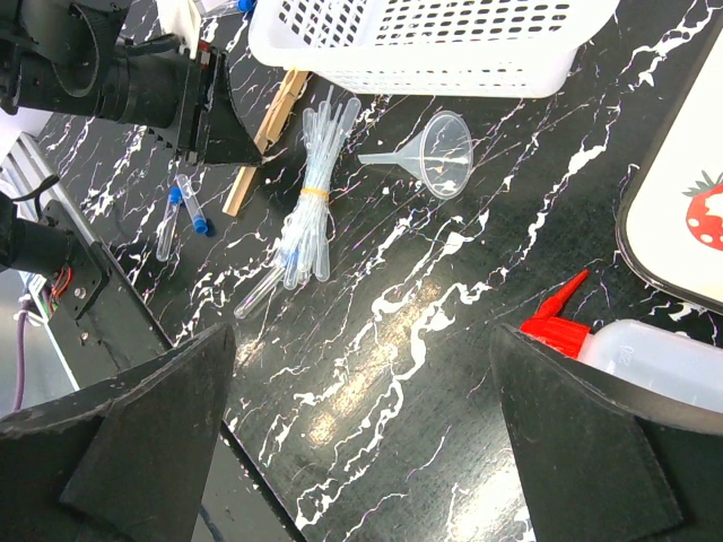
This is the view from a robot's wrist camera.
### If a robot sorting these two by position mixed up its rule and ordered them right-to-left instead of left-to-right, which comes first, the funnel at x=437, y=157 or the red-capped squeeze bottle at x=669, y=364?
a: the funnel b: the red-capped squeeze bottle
b

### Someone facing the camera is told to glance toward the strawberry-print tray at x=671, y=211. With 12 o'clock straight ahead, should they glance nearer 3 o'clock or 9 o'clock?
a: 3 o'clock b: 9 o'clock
b

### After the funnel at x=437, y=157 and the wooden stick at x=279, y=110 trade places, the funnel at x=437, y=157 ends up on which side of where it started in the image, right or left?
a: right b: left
b

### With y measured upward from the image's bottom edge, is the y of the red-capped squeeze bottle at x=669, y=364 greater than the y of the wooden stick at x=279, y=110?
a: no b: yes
a

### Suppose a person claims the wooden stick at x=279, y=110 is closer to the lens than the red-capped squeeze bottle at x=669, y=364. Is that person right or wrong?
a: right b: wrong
b

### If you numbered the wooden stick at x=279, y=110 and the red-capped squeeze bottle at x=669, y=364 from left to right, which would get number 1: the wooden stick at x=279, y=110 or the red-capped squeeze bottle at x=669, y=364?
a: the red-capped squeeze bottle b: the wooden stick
b

